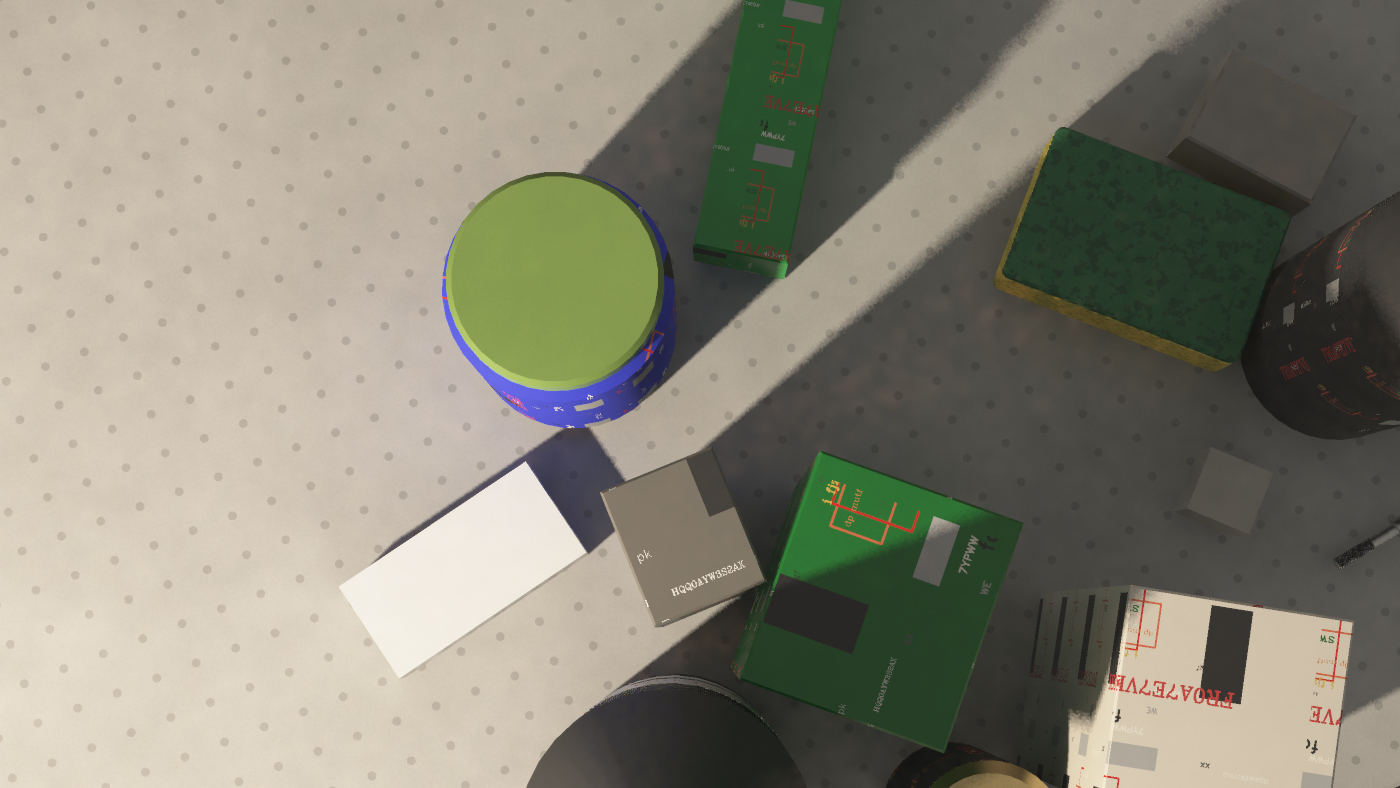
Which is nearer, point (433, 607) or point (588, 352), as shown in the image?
point (588, 352)

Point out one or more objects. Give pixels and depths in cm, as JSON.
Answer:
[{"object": "box", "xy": [683, 537], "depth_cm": 74.4}, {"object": "bolt", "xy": [1369, 544], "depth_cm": 93.7}]

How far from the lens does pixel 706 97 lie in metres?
0.960

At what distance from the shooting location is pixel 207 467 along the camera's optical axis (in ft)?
3.101

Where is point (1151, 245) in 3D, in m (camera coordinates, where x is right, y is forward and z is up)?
(0.172, 0.917, 0.057)

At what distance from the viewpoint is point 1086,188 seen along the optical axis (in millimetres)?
919

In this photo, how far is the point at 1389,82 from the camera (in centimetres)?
96.0

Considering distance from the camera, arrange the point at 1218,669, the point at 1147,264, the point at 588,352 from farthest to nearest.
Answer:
the point at 1147,264 → the point at 588,352 → the point at 1218,669

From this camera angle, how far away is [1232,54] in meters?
0.920

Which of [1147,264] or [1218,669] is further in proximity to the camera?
[1147,264]

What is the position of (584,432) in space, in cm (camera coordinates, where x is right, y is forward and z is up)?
(-4.5, 94.7, -1.5)

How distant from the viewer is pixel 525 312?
2.668ft

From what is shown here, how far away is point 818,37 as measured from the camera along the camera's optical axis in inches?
36.22

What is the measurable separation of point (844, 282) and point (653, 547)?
0.783 feet

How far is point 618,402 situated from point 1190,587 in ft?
0.788

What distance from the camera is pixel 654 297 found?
81.4 cm

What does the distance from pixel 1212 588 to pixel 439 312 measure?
0.323 metres

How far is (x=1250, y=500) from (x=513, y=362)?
298 mm
